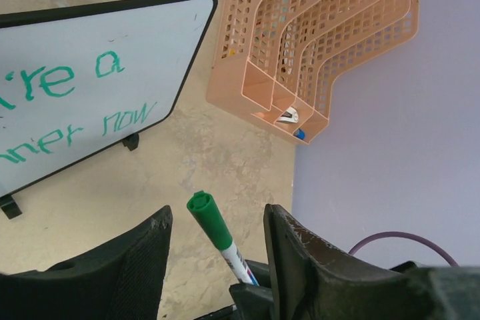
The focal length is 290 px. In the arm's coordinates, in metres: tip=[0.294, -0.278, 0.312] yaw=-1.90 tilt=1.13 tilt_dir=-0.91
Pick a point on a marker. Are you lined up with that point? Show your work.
Marker: pixel (202, 207)
Spot straight below the gripper: (44, 186)
Gap right in the image ~ -0.023 m (measured in the arm's xy plane; from this camera angle, the point appears right of the landing spot)
Gap up in the image ~ 0.005 m (measured in the arm's xy plane; from this camera angle, the point appears below the landing spot)
Image right, in the arm's axes = (cos(yaw), sin(yaw)) = (cos(-1.90), sin(-1.90)) = (-0.323, -0.946)
Image up, in the arm's axes = (-sin(yaw), cos(yaw)) = (0.946, -0.323)
Move = gap right * image right + gap up * image up = -0.023 * (-0.323, -0.946) + 0.005 * (0.946, -0.323) = (0.012, 0.020) m
Goal = tip + move = (0.294, -0.278) + (0.012, 0.020) = (0.306, -0.258) m
Length of the move = sqrt(0.012**2 + 0.020**2) = 0.023 m
Lined up (within 0.02 m)? 0.023 >= 0.02, so no
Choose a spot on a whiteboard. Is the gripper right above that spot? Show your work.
Whiteboard: pixel (69, 83)
Spot straight below the gripper: (44, 186)
Gap right in the image ~ -0.024 m (measured in the arm's xy plane; from this camera angle, the point appears right of the landing spot)
Gap up in the image ~ 0.091 m
Image right, in the arm's axes = (cos(yaw), sin(yaw)) = (cos(-1.90), sin(-1.90)) = (-0.323, -0.946)
Image up, in the arm's axes = (-sin(yaw), cos(yaw)) = (0.946, -0.323)
Move = gap right * image right + gap up * image up = -0.024 * (-0.323, -0.946) + 0.091 * (0.946, -0.323) = (0.094, -0.007) m
Goal = tip + move = (0.294, -0.278) + (0.094, -0.007) = (0.388, -0.285) m
Length of the move = sqrt(0.094**2 + (-0.007)**2) = 0.094 m
Lined up (within 0.02 m)? 0.094 >= 0.02, so no
